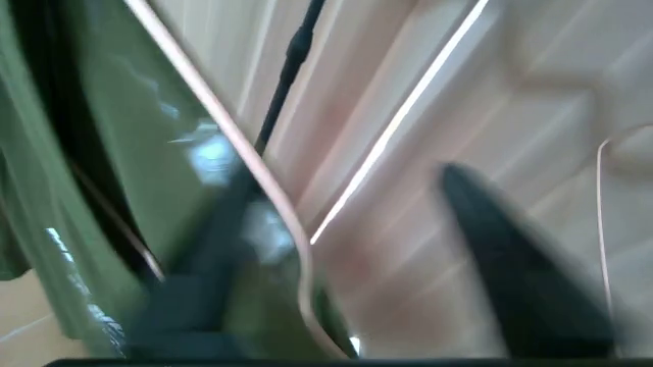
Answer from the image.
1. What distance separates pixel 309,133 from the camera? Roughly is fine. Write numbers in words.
eighty-three centimetres
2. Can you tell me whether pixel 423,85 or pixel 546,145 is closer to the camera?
pixel 546,145
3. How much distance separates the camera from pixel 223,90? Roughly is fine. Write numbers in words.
ninety-three centimetres
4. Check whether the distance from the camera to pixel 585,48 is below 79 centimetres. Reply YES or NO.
YES
